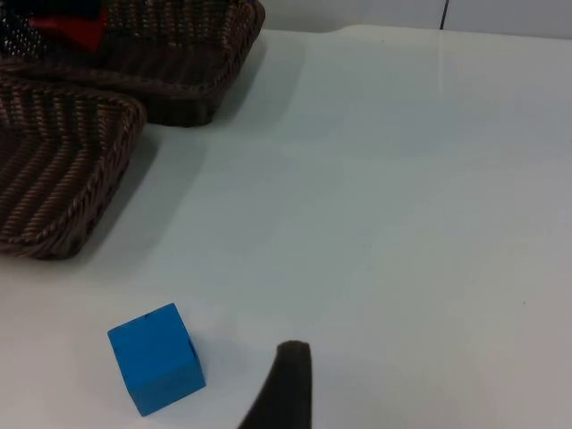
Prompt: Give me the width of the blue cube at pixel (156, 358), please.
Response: My estimate is 50 mm.

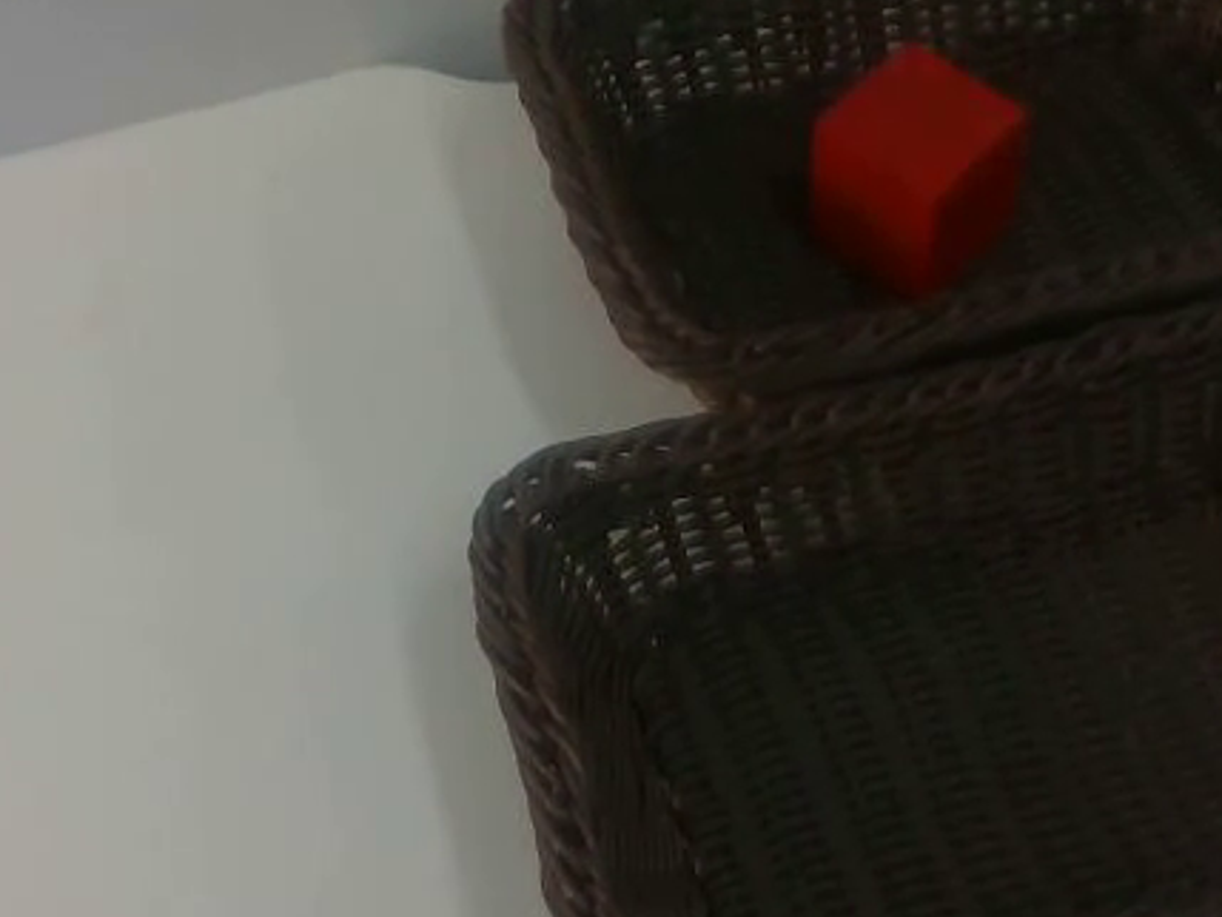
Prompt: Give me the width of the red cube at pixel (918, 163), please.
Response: My estimate is 73 mm.

